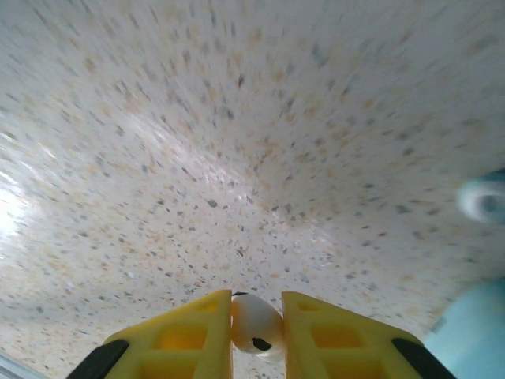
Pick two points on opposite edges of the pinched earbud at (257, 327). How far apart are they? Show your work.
Real size ≈ 1.6 cm
Endpoints: (257, 297), (257, 355)
Size in the image = 355 − 297 = 58 px
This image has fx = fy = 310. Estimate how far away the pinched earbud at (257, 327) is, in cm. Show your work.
Distance from the camera = focal length × real size ÷ size in the image = 310 × 1.6 ÷ 58 = 8.6 cm
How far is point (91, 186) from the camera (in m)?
0.135
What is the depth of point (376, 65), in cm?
9.3
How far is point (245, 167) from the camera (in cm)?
11.5
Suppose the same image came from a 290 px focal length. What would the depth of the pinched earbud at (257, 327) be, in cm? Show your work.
Distance from the camera = focal length × real size ÷ size in the image = 290 × 1.6 ÷ 58 = 8.0 cm
